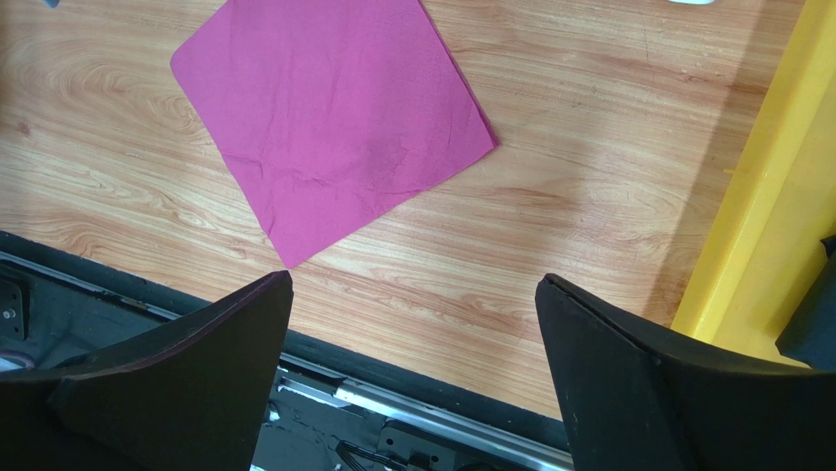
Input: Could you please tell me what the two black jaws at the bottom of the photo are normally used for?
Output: They are normally used for gripping and picking up objects.
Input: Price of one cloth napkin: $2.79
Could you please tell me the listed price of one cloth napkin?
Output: $2.79
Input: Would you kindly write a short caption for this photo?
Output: A gripper hovers above a wood-grain table with a folded cloth on it.
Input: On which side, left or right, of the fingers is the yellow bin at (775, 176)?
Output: right
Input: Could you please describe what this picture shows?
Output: The picture shows a pink cloth lying on a wood-grain surface, with two black gripper fingers in front and part of a yellow container on the right.
